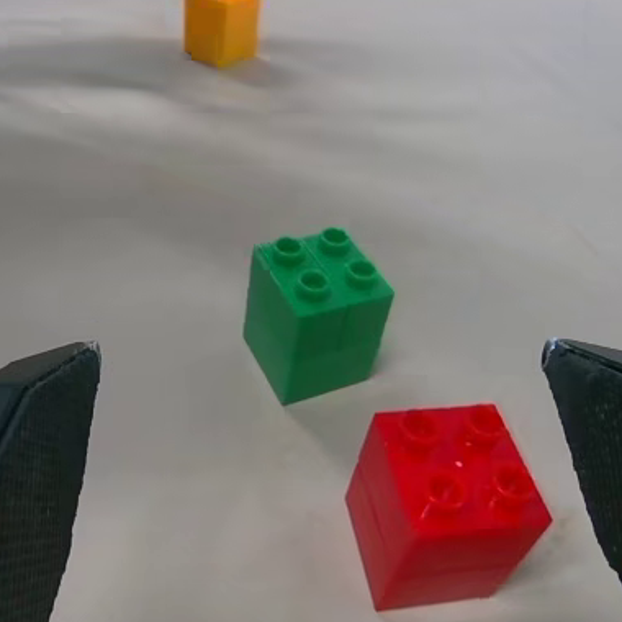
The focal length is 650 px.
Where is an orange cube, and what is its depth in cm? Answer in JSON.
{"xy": [221, 18], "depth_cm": 32.8}
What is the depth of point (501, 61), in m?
0.404
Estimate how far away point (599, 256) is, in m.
0.264
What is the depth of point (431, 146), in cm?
31.3
